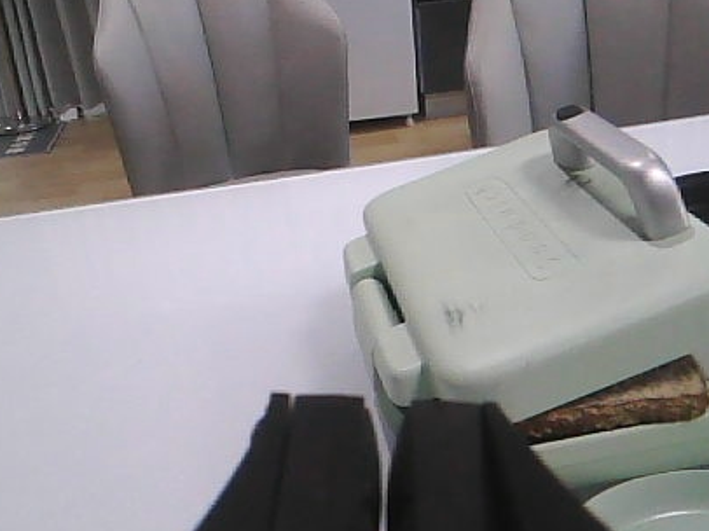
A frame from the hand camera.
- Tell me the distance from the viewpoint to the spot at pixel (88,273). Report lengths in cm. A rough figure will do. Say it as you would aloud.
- seventy-eight centimetres
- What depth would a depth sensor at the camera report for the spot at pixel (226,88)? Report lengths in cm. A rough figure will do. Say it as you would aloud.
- one hundred seventy-seven centimetres
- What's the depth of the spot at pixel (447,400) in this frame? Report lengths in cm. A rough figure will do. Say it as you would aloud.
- forty-one centimetres
